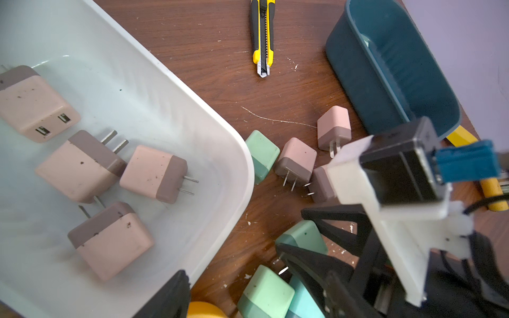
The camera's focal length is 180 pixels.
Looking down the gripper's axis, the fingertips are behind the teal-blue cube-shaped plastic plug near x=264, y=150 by 0.13 meters.
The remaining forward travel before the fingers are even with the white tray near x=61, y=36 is 0.14 meters.
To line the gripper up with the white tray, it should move 0.18 meters to the left and 0.12 meters up.
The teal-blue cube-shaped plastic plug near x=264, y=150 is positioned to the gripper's right.
